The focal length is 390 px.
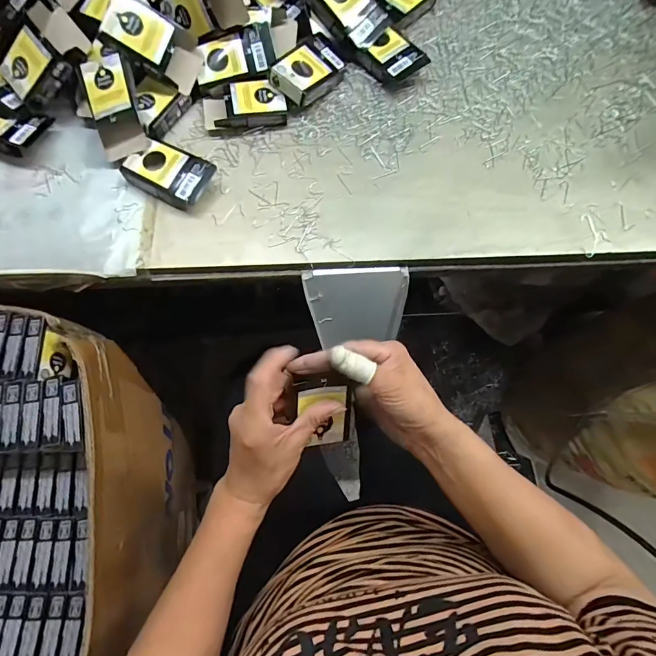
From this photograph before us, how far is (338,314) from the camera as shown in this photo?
459mm

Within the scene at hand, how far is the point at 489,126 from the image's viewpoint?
1.572 ft

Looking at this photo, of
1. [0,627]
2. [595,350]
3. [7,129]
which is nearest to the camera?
[0,627]

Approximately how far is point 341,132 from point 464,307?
0.593 m

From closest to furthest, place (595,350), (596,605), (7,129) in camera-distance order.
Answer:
(596,605) < (7,129) < (595,350)

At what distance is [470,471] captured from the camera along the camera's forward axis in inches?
13.12

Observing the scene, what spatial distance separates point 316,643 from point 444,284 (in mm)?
816

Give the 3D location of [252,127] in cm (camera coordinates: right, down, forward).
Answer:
(-9.1, -24.3, 47.7)

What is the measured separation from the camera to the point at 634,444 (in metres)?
0.734

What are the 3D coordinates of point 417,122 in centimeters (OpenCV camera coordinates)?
(10.9, -25.1, 48.1)

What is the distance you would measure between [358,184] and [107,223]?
0.944 feet

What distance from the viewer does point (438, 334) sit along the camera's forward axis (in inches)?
41.27

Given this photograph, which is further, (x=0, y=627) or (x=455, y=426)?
(x=0, y=627)

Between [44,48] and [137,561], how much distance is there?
0.593 meters

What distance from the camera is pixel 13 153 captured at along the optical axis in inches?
17.41

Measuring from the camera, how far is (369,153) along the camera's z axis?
1.538 feet

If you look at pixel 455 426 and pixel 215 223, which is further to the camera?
pixel 215 223

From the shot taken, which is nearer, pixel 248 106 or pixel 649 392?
pixel 248 106

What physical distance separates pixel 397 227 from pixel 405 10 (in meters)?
0.308

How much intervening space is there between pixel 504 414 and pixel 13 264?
3.525 feet

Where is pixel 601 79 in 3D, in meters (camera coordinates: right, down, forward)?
(0.347, -0.315, 0.499)

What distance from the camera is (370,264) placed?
436mm

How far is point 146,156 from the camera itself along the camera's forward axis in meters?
0.443
